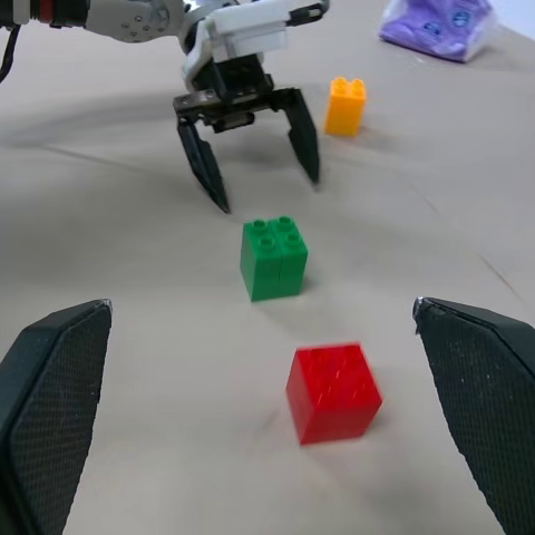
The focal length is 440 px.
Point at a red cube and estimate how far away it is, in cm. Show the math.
Position in the image: (332, 390)
Edges: (327, 347), (340, 438)
Size in pixels = √((340 − 327)² + (438 − 347)²) = 92 px
Real size ≈ 3.9 cm
Distance from the camera = focal length × real size ÷ size in pixels = 440 × 3.9 ÷ 92 = 18.7 cm
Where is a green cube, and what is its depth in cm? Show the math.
Position in the image: (273, 261)
Edges: (268, 220), (279, 296)
Size in pixels = √((279 − 268)² + (296 − 220)²) = 77 px
Real size ≈ 4.4 cm
Distance from the camera = focal length × real size ÷ size in pixels = 440 × 4.4 ÷ 77 = 25.1 cm
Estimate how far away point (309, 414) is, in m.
0.18
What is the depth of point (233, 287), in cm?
26.6
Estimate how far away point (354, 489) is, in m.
0.18
